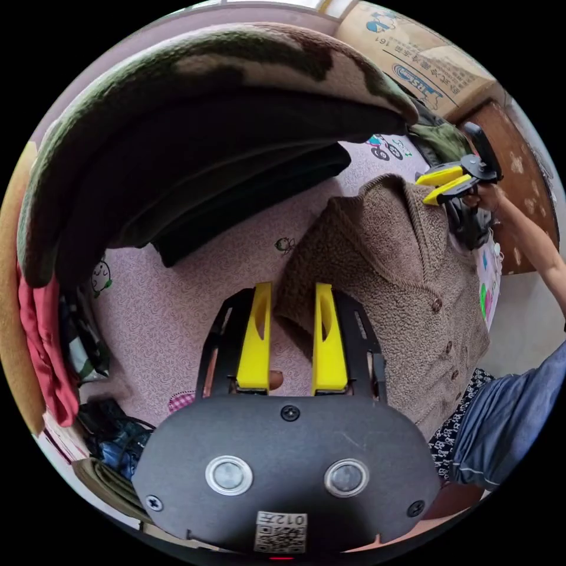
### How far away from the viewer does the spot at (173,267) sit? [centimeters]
It's roughly 14 cm from the lens.

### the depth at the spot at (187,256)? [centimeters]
The camera is 14 cm from the spot at (187,256).

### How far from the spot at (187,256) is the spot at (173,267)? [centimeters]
About 2 cm apart.

